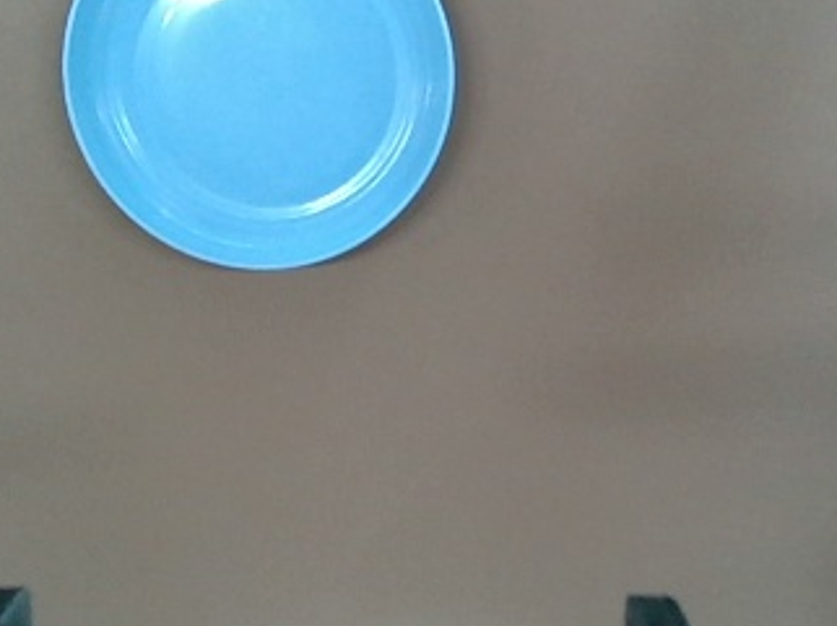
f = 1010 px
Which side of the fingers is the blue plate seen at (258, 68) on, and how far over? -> 6.1 cm to the left.
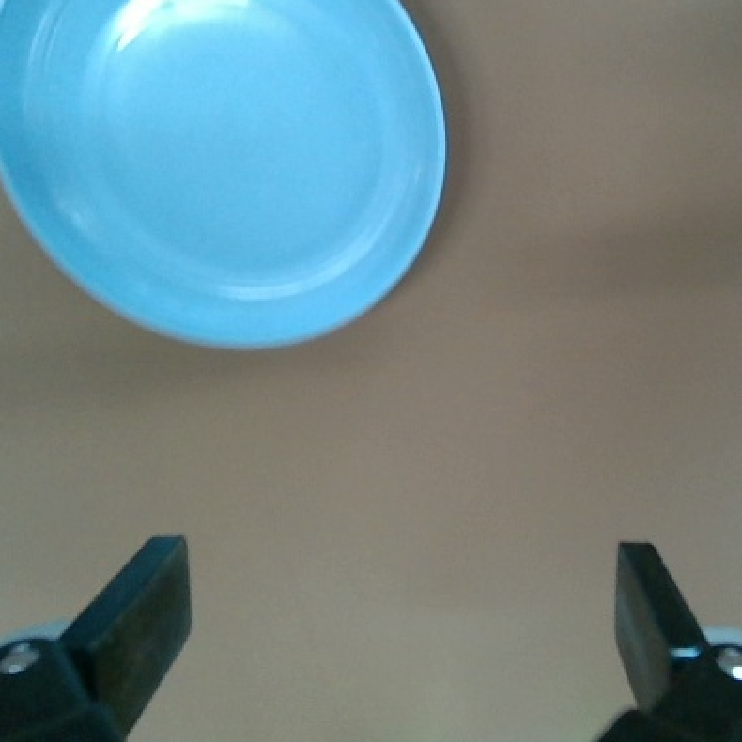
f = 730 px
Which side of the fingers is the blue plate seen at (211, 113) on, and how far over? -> 9.7 cm to the left.
